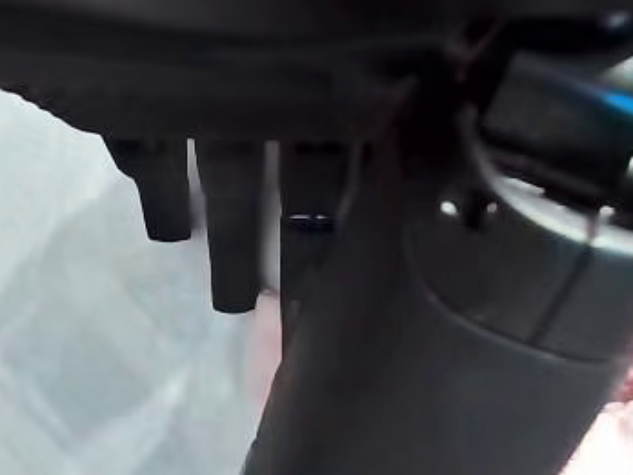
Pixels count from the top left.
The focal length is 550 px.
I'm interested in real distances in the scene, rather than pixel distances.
<question>how far the spot at pixel (x=617, y=33) from the spot at pixel (x=130, y=270)
Answer in a sentence.</question>
<answer>The spot at pixel (x=130, y=270) lies at a distance from the spot at pixel (x=617, y=33) of about 21.1 cm.</answer>
<question>Please determine whether the spot at pixel (x=130, y=270) is closer to the camera than the spot at pixel (x=617, y=33).</question>
<answer>No</answer>
<question>What's the distance from my viewpoint to the spot at pixel (x=135, y=162)? Answer in a sentence.</question>
<answer>In camera coordinates, the spot at pixel (x=135, y=162) has a depth of 14.8 cm.</answer>
<question>what is distance of the spot at pixel (x=124, y=308) to the camera
Answer in a sentence.</question>
<answer>The estimated depth of the spot at pixel (x=124, y=308) from the camera is 24.4 cm.</answer>
<question>Along the viewing direction, how far away is the spot at pixel (x=164, y=175)? Answer in a sentence.</question>
<answer>The spot at pixel (x=164, y=175) is at a depth of 15.4 cm.</answer>
<question>Please tell me the depth of the spot at pixel (x=115, y=270) as seen from the camera. Answer in a sentence.</question>
<answer>Seen from the camera, the spot at pixel (x=115, y=270) lies at a depth of 23.5 cm.</answer>
<question>What's the distance from my viewpoint to the spot at pixel (x=44, y=222)? Answer in a sentence.</question>
<answer>The spot at pixel (x=44, y=222) has a depth from the camera of 24.4 cm.</answer>
